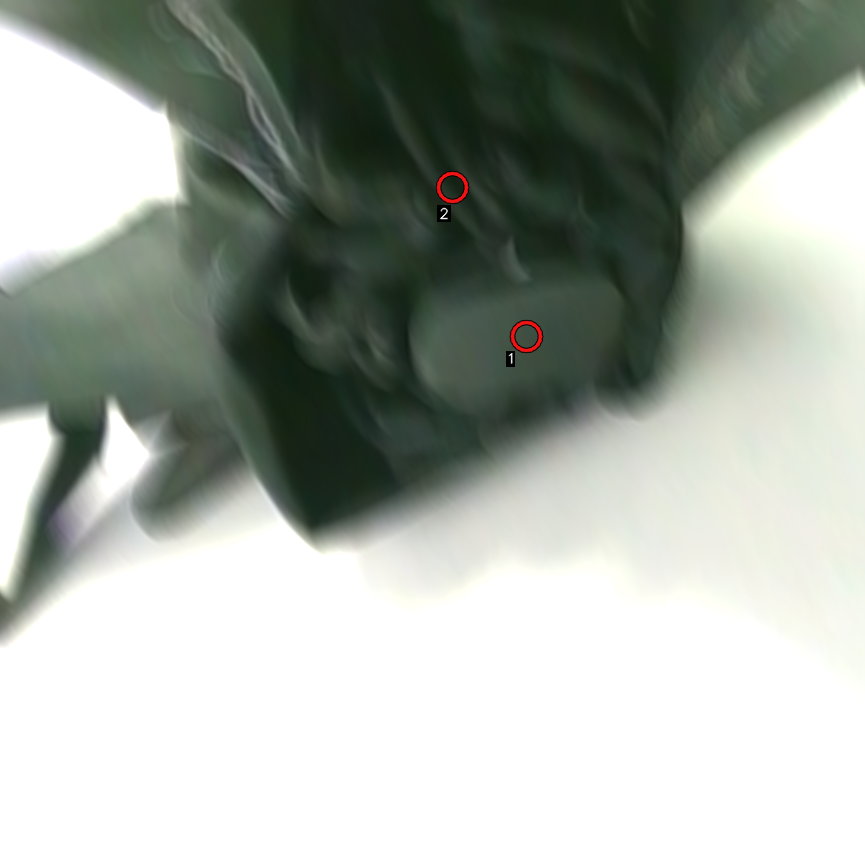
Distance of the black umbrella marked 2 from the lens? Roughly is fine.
approximately 12 cm

